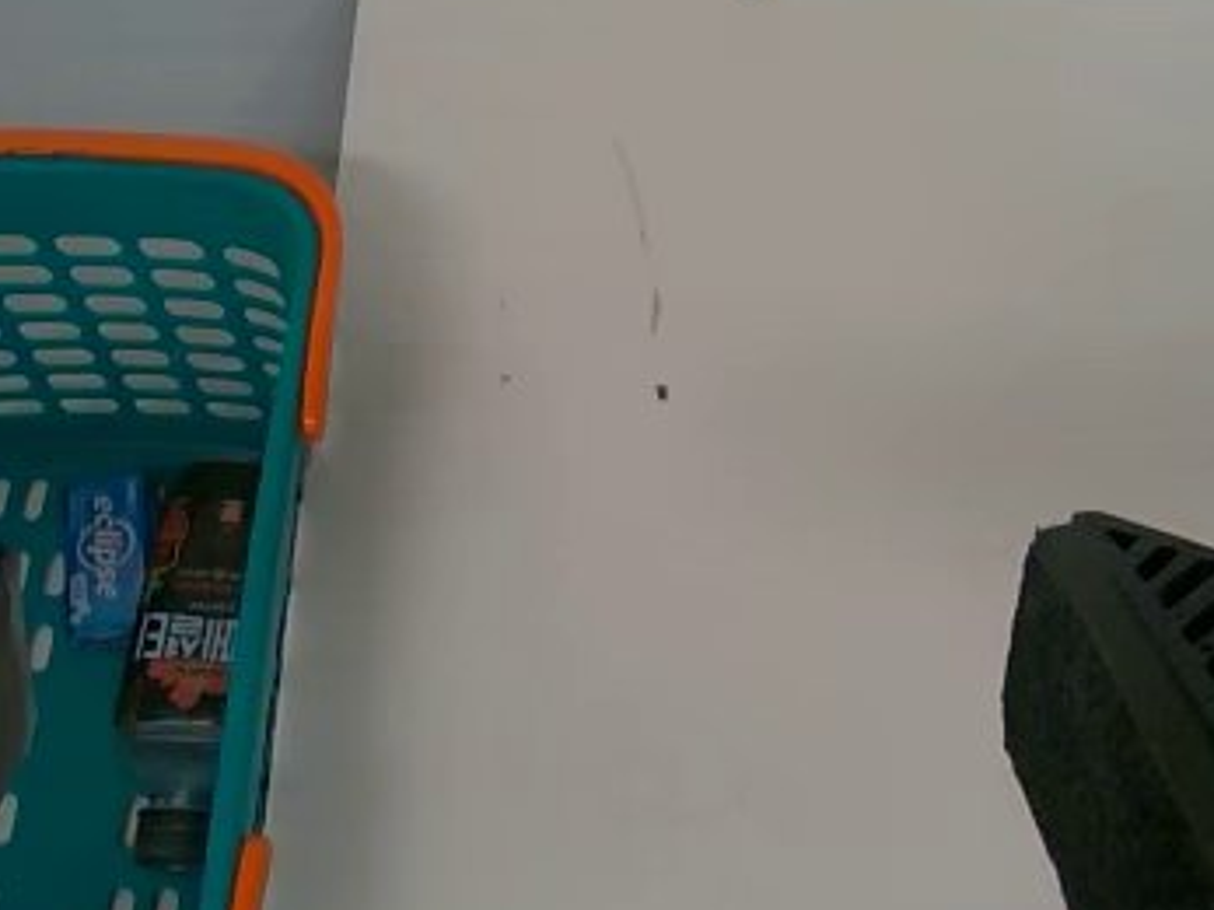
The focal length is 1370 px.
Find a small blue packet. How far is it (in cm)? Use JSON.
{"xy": [106, 558], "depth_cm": 58.9}
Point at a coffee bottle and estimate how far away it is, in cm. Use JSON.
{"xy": [183, 631], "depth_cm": 53.3}
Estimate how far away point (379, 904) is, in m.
0.421
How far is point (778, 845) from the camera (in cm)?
43.0
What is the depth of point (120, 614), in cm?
57.9
